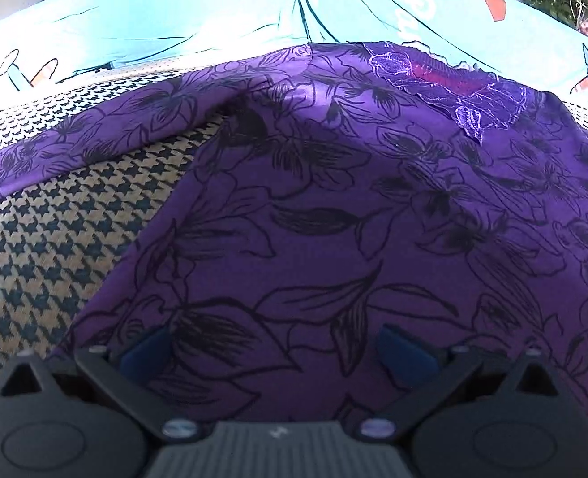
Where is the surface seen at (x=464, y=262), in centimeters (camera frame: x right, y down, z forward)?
(10.1, 1.3, 17.9)

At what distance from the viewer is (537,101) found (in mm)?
361

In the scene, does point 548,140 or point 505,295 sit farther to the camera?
point 548,140

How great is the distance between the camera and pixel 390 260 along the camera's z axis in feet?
0.587

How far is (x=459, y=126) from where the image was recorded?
0.983 ft

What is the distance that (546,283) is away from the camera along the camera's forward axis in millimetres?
168

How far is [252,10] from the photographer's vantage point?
0.403m

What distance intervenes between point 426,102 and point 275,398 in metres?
0.322

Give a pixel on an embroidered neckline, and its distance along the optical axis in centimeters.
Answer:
(450, 85), 36.3 centimeters

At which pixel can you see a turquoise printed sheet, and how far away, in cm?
(225, 18), 40.7 cm

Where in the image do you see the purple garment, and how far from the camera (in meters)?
(360, 220), 0.202 meters

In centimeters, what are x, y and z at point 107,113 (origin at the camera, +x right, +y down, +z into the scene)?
(-19.9, -13.8, 30.2)

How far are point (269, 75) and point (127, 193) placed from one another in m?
0.167

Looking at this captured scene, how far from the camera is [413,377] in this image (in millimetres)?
104

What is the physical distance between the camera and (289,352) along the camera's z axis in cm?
14.1

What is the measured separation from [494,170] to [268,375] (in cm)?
25.5

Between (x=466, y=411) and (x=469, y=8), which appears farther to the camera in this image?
(x=469, y=8)

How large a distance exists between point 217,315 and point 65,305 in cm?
9.6

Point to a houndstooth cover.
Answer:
[24, 247]

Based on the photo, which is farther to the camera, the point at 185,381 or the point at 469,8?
the point at 469,8

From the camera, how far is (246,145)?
24.9cm
